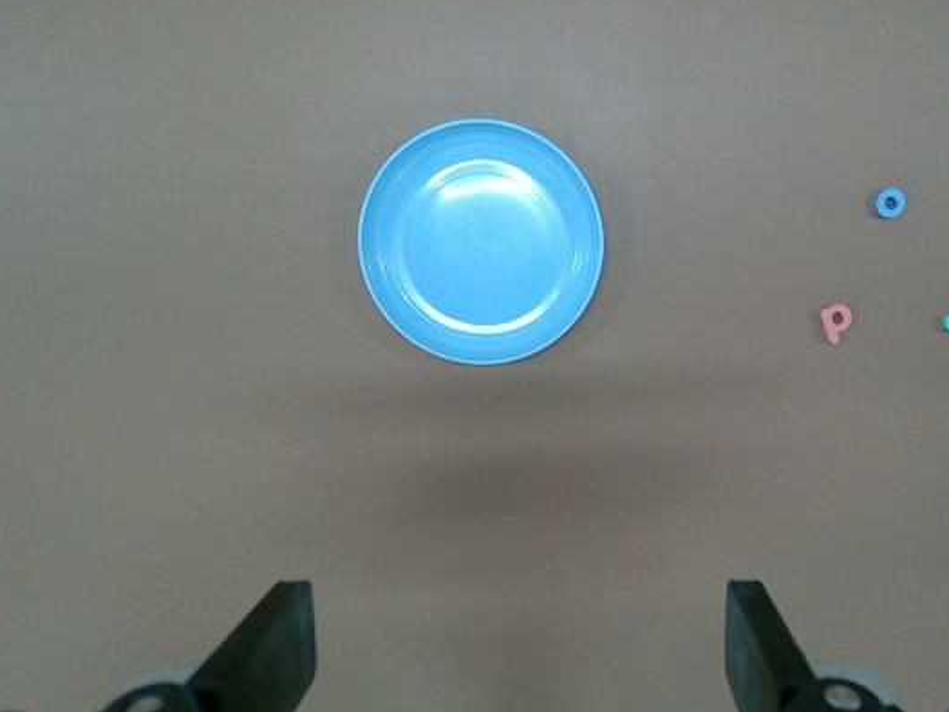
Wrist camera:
Q1. Planning a pinch grasp on the blue plate @ (483, 243): how wide is it in cm? No need to be exact.
A1. I'd estimate 20cm.

